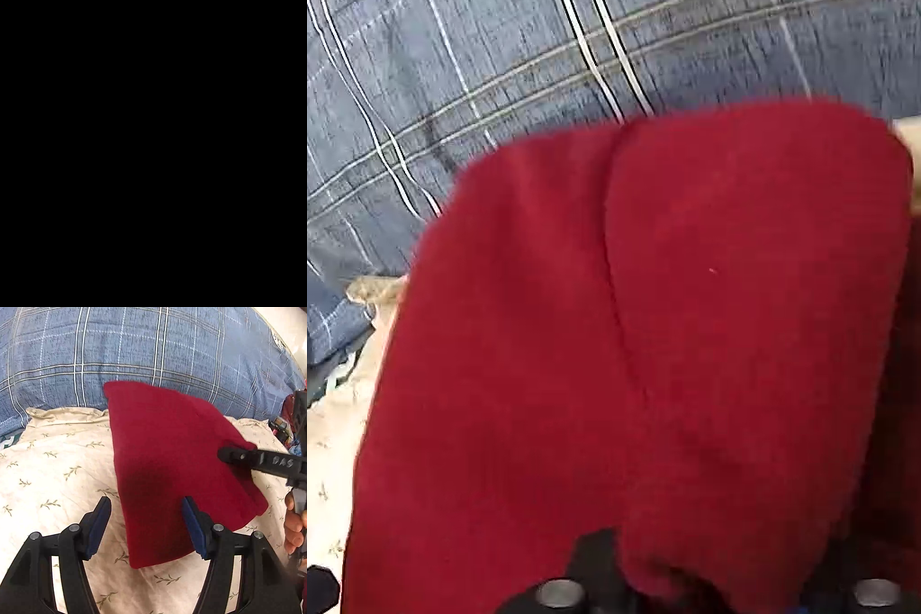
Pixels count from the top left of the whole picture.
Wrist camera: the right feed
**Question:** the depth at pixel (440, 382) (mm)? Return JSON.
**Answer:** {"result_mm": 185}

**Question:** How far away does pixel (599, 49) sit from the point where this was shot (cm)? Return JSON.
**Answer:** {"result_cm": 23.0}

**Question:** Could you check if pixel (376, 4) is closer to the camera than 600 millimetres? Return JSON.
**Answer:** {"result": true}

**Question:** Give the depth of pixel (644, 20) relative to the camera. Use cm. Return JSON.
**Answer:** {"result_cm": 21.6}

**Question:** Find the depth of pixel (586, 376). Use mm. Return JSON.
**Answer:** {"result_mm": 154}

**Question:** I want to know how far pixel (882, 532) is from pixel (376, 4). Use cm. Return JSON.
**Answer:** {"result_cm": 33.0}

